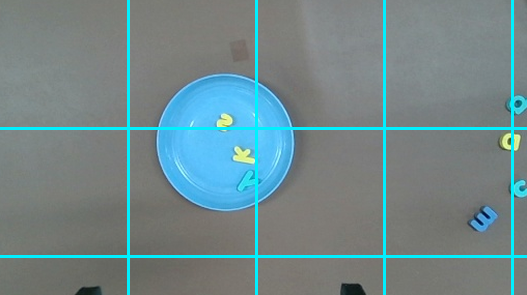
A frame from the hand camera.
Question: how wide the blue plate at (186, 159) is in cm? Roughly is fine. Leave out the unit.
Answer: 20

